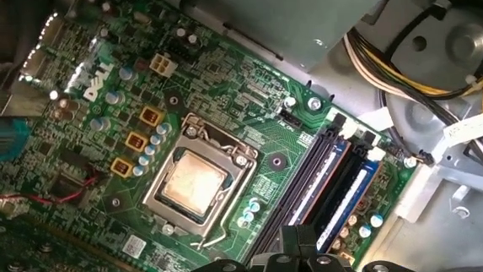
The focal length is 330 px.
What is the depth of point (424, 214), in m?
0.24
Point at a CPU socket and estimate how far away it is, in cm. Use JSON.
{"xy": [208, 168], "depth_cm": 20.7}
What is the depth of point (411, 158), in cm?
21.3
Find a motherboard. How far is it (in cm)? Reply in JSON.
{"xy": [169, 156], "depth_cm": 20.6}
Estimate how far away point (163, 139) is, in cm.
20.7
